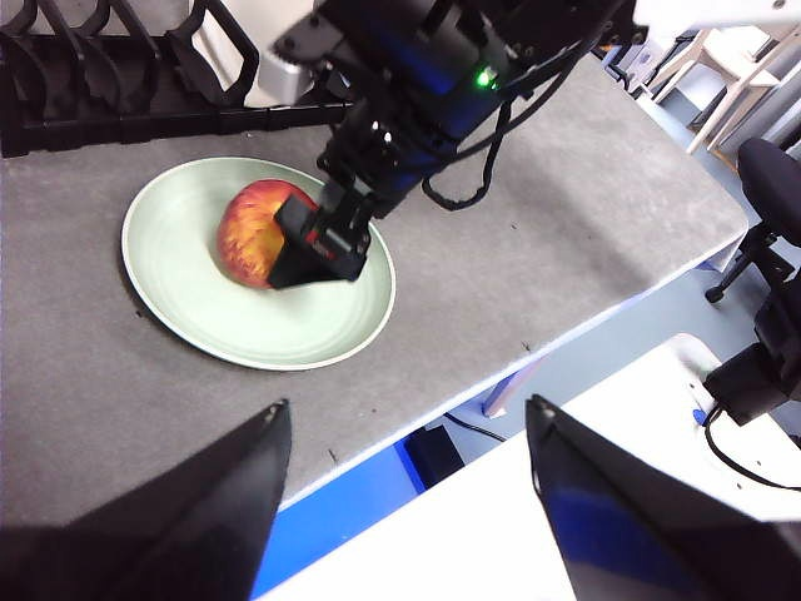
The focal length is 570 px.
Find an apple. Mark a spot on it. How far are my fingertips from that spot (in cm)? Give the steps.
Where the fingertips would meet: pixel (409, 415), depth ≈ 13.3 cm
Apple: pixel (248, 232), depth ≈ 37.8 cm
Ahead = object depth − fingertip depth = 37.8 − 13.3 = 24.5 cm
Right of the fingertips ≈ -10.7 cm
Down from the fingertips ≈ -7.3 cm
Straight-line distance = √(ahead² + right² + down²) = √(24.5² + (-10.7)² + (-7.3)²) = 27.7 cm
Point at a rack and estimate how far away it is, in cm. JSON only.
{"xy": [79, 87], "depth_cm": 41.8}
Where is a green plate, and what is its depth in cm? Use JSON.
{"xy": [309, 326], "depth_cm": 42.2}
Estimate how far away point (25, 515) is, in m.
0.288
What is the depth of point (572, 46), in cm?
29.5
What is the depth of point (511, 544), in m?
0.397
